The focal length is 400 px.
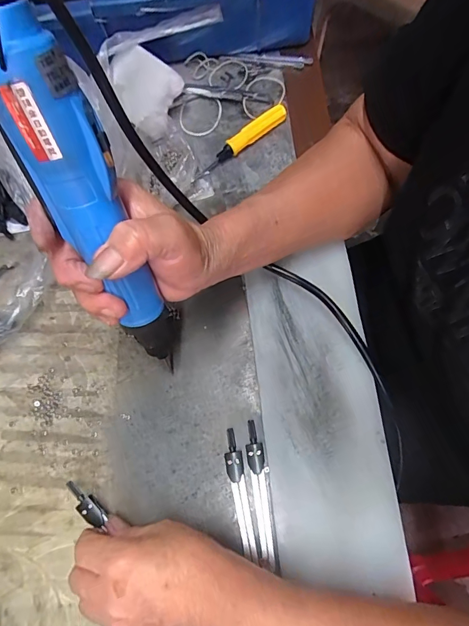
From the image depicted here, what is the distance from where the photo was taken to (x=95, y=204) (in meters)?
0.210

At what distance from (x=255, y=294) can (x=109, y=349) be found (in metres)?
0.138

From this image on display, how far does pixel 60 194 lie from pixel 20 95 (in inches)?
1.70

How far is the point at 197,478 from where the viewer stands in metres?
0.312

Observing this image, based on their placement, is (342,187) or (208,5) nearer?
(342,187)

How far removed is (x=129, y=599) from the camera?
22.3 cm

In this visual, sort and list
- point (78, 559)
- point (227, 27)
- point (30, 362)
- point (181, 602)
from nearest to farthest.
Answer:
point (181, 602) → point (78, 559) → point (30, 362) → point (227, 27)

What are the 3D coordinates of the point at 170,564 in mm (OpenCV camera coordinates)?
(-39, 155, 234)

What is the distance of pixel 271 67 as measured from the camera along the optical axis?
439 mm

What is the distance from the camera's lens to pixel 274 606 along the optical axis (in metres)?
0.221

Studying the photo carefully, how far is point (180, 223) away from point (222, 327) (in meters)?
0.137

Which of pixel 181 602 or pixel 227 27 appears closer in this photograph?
pixel 181 602

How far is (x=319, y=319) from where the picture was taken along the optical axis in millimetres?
338

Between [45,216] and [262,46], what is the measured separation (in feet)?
1.111

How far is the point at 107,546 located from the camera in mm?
239

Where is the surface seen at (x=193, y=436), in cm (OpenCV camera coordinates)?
(-3.3, 10.4, 32.5)

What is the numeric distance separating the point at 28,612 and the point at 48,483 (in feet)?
0.305

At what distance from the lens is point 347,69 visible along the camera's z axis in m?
1.139

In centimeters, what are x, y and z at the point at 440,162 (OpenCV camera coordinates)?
(12.1, -8.7, 24.0)

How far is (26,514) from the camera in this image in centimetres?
31.4

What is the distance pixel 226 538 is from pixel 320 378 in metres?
0.145

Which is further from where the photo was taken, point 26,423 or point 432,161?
point 26,423

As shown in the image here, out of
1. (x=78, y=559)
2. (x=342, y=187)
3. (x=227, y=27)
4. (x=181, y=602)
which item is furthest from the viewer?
(x=227, y=27)
